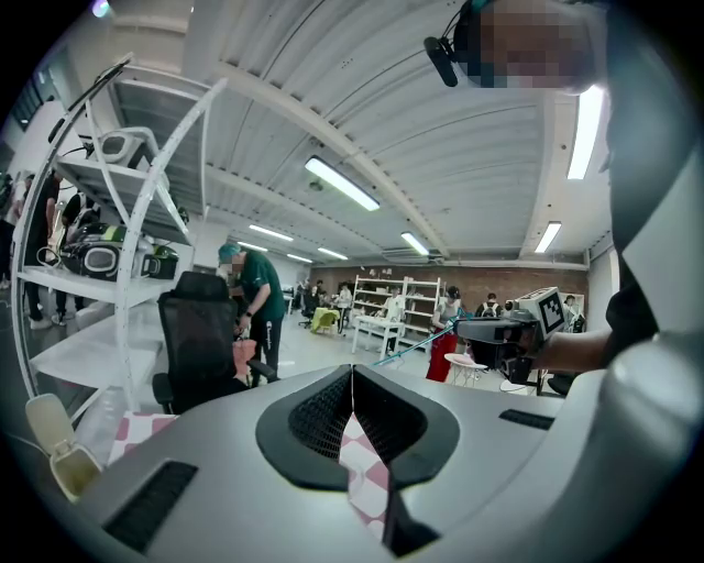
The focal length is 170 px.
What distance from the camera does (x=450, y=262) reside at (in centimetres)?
405.5

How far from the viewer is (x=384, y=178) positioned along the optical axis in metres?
2.006

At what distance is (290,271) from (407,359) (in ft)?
13.106

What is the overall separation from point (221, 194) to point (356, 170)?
121.80 inches

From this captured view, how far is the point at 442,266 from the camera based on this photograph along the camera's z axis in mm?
4275

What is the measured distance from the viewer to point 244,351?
4.227 ft

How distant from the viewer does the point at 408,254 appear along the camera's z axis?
179.60 inches

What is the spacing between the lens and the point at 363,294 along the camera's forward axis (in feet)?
17.087

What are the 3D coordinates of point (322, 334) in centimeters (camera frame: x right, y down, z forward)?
(-70.1, 130.4, 402.4)

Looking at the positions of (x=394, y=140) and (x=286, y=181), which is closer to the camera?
(x=394, y=140)

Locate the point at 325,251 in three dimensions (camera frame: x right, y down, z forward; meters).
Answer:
(-0.782, -0.962, 4.942)

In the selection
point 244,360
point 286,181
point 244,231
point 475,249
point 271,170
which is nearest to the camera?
point 244,360

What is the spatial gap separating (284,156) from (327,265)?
3.565m

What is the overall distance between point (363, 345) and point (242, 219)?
465.8 cm

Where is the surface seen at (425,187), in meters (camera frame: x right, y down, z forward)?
(1.081, -1.393, 2.106)

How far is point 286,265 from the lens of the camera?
15.954 feet

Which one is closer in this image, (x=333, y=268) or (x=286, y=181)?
(x=286, y=181)

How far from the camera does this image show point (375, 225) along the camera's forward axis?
368.1 cm

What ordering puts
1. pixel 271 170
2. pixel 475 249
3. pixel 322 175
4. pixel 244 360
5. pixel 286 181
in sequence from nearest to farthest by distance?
pixel 244 360 → pixel 322 175 → pixel 271 170 → pixel 286 181 → pixel 475 249

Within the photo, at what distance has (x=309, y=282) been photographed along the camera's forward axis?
516.8 cm

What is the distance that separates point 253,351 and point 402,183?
2786 mm

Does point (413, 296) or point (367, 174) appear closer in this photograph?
point (367, 174)

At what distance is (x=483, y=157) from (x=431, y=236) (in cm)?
201.5
